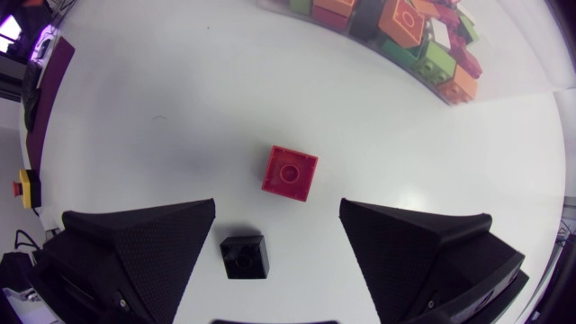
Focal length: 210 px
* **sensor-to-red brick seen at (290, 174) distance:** 0.141 m
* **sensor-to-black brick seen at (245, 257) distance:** 0.138 m
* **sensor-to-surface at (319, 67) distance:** 0.161 m
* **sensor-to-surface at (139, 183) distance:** 0.171 m
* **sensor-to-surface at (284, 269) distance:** 0.154 m
